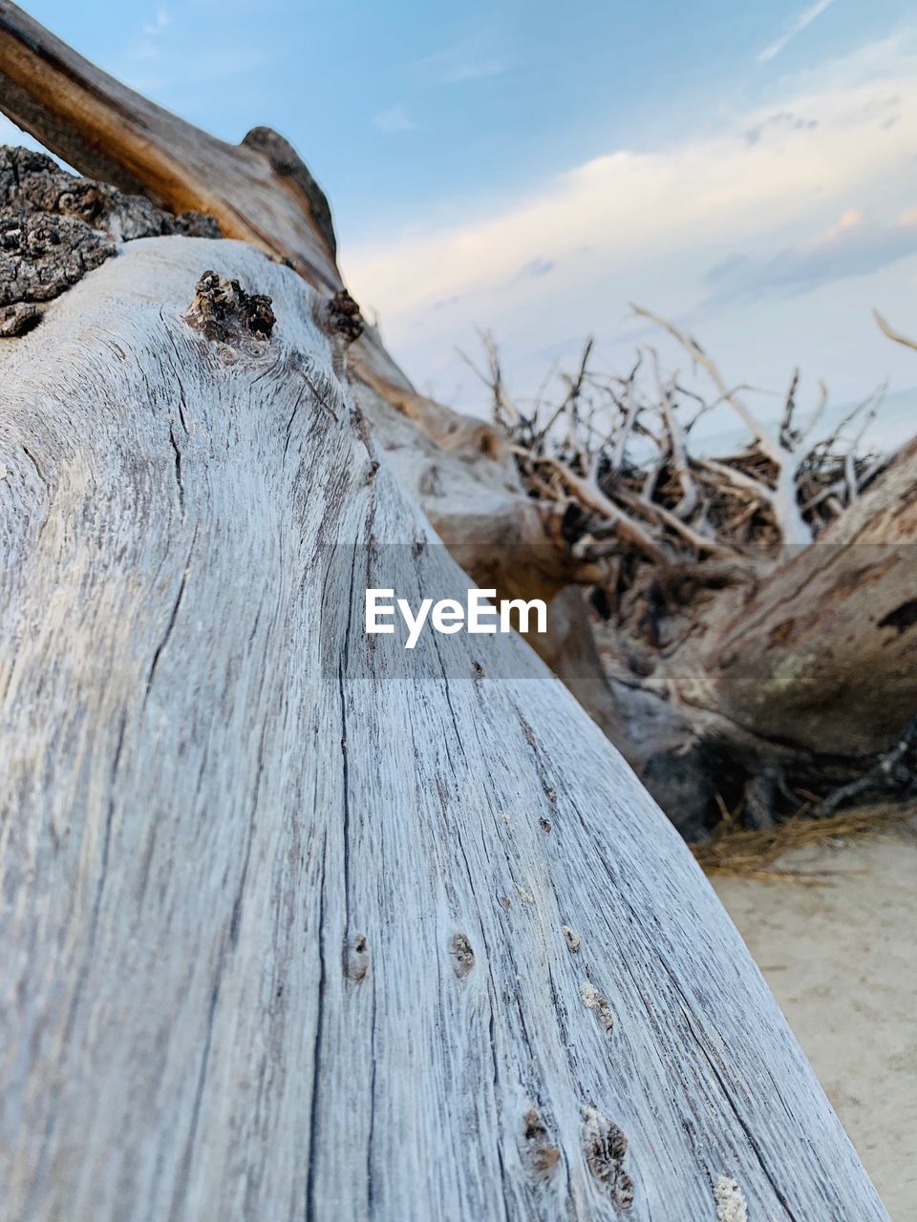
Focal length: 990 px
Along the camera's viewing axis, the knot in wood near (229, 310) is 24 inches out.
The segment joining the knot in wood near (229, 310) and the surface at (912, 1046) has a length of 33 inches.
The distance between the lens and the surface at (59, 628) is 15 inches.
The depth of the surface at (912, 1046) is 35 inches.
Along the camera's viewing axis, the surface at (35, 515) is 18 inches out.
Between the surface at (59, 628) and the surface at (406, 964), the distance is 7 inches.
